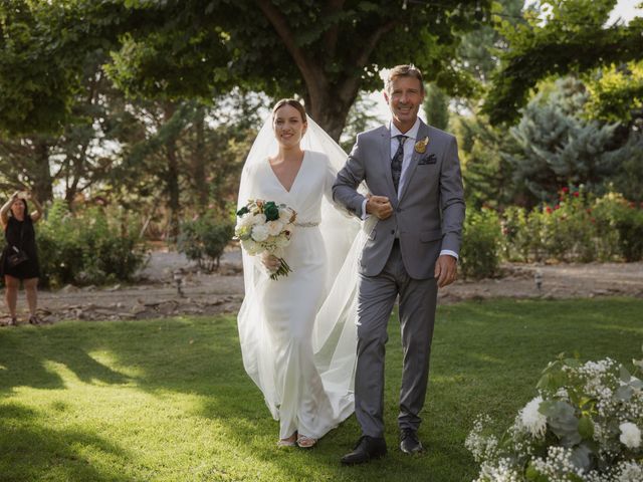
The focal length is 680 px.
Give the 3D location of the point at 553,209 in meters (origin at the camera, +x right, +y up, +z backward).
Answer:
(6.97, 0.95, -20.44)

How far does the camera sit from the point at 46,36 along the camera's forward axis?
1005cm

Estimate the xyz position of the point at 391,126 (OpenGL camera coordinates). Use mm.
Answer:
(458, 754, -4453)

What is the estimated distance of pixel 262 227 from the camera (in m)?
4.60

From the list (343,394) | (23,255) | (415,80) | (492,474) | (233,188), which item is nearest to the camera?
(492,474)

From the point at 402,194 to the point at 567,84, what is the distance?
92.0ft

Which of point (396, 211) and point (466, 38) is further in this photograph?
point (466, 38)

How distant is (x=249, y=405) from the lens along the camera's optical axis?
5465 millimetres

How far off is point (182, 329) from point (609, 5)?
9.04 meters

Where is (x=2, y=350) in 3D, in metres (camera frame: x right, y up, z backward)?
(-3.85, -1.33, -8.20)

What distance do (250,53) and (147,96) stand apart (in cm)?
419

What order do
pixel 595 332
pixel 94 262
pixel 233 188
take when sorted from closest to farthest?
1. pixel 595 332
2. pixel 94 262
3. pixel 233 188

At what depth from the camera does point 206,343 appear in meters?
8.46

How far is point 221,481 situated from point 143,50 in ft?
31.9

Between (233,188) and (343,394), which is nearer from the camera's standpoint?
(343,394)

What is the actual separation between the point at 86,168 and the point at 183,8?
62.5 feet

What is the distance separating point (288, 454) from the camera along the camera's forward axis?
14.4 feet

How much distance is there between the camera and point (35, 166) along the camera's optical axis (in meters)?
24.4

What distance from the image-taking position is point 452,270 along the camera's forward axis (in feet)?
13.4

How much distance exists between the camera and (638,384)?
8.97ft

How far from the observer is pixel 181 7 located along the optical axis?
9.21 metres

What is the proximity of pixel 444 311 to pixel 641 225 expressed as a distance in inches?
360

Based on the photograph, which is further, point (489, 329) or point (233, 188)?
point (233, 188)
